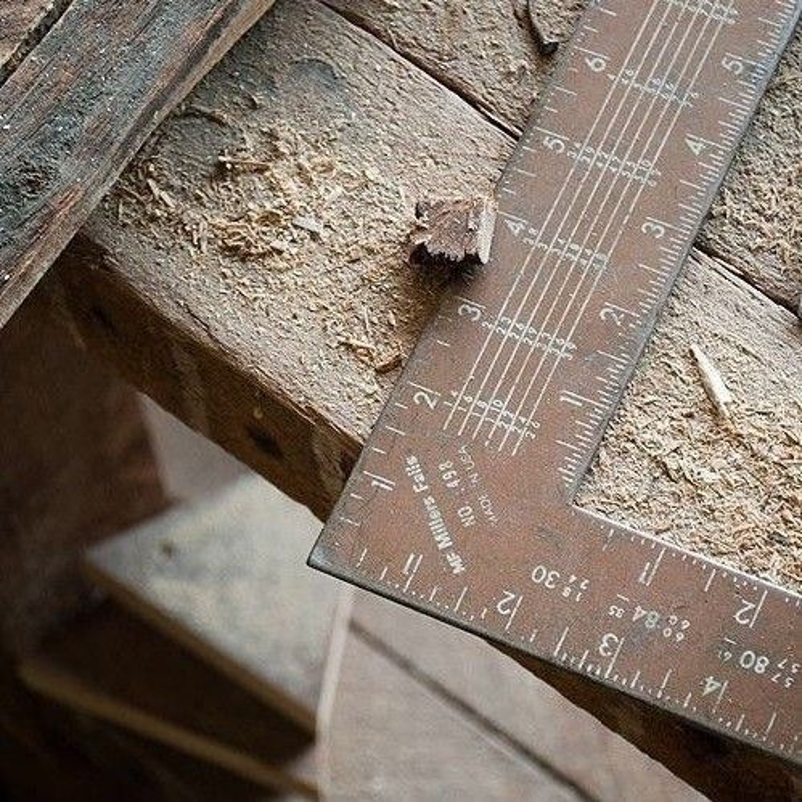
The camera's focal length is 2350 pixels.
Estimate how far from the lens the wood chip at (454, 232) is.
591 mm.
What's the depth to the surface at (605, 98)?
614 mm.
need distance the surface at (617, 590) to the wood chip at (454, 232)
100 mm.
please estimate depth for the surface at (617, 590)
565 mm.
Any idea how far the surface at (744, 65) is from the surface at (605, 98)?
40 mm.
